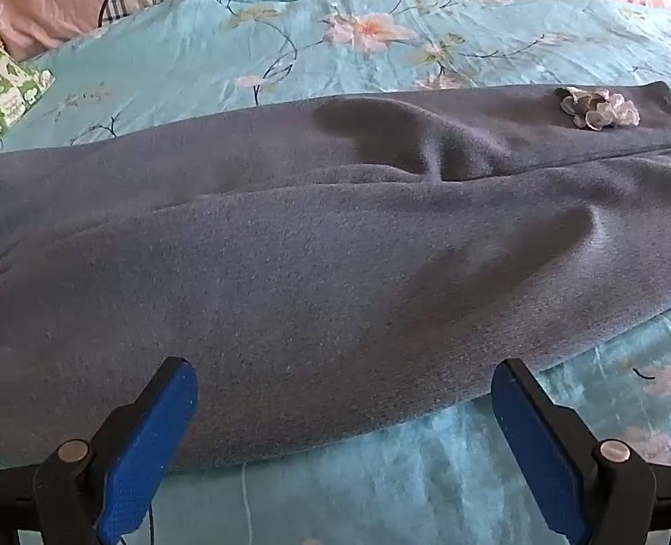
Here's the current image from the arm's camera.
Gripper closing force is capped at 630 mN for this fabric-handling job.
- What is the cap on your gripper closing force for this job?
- My gripper closing force is capped at 630 mN.
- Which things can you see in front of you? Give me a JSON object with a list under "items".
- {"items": ["grey fabric garment or cloth", "fabric flower decoration", "floral bedsheet", "green and white patterned item", "pink fabric", "checked fabric", "two gripper fingers"]}
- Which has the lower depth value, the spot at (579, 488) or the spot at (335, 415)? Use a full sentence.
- Of the spot at (579, 488) and the spot at (335, 415), the shallower in depth is the spot at (579, 488).
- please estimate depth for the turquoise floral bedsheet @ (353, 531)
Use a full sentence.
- The turquoise floral bedsheet @ (353, 531) has a depth from the camera of 5.9 inches.
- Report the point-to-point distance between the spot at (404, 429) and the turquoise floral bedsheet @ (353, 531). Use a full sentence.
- The distance of the spot at (404, 429) from the turquoise floral bedsheet @ (353, 531) is about 1.9 inches.
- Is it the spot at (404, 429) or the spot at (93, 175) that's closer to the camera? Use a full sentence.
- Looking at the spot at (404, 429) and the spot at (93, 175), what sits nearer the lens is the spot at (404, 429).
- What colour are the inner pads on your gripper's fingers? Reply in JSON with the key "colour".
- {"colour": "blue"}
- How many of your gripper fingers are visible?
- Two of my gripper fingers are visible.
